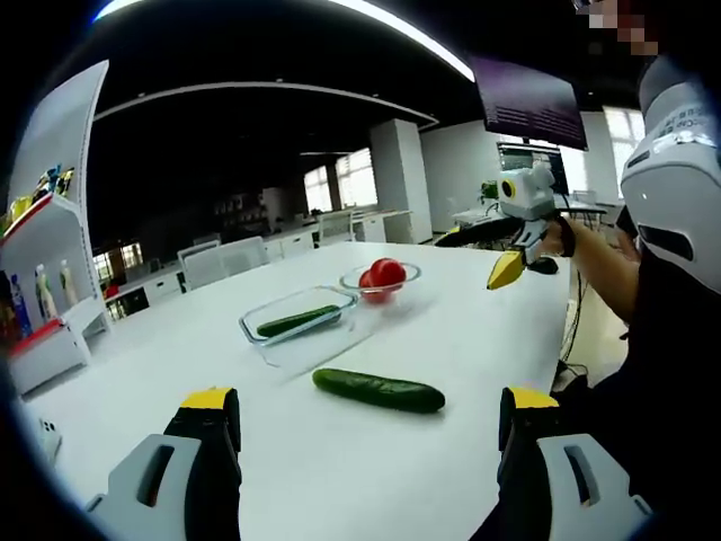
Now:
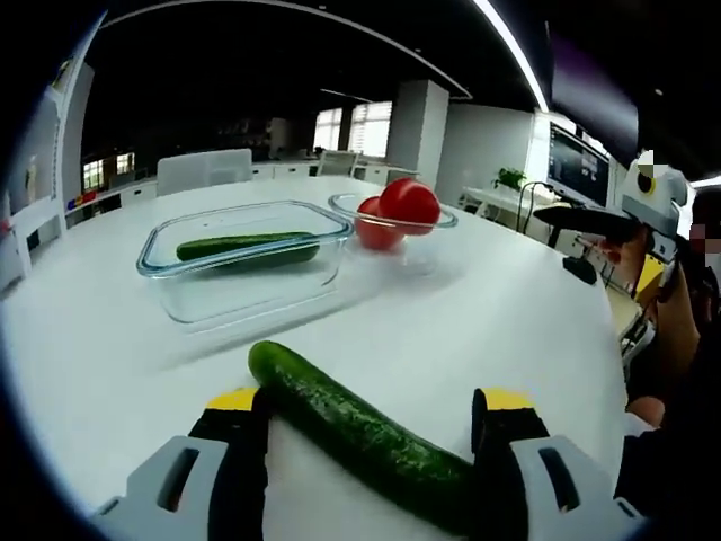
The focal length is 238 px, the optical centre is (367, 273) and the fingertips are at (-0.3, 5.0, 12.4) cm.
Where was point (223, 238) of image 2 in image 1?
[284, 318]
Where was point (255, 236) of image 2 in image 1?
[303, 313]
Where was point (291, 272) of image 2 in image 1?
[328, 329]
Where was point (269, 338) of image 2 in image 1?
[323, 365]
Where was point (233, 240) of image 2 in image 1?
[291, 318]
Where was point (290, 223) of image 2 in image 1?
[320, 301]
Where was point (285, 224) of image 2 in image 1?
[317, 303]
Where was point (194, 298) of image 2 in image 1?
[282, 352]
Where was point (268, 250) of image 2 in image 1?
[319, 321]
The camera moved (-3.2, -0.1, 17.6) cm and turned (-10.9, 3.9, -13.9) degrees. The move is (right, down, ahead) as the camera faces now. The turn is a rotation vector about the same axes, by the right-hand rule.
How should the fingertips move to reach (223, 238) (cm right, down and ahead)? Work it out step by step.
Match in image 1: (284, 318)
Lens distortion: too large to triangulate
Depth by eye ≈ 21.7 cm
Right of the camera ≈ -15.3 cm
Down from the camera ≈ -3.7 cm
From the fingertips = (right, down, depth) − fingertips = (-15.3, -3.7, 21.7) − (-0.3, 5.0, 12.4) = (-15.0, -8.7, 9.3) cm
Between the fingers? no
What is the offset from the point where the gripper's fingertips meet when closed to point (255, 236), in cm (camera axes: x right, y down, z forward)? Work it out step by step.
Match in image 1: (303, 313)
Lens distortion: too large to triangulate
Depth by eye ≈ 23.1 cm
Right of the camera ≈ -12.0 cm
Down from the camera ≈ -4.0 cm
From the fingertips = (right, down, depth) − fingertips = (-12.0, -4.0, 23.1) − (-0.3, 5.0, 12.4) = (-11.7, -9.0, 10.7) cm
Between the fingers? no
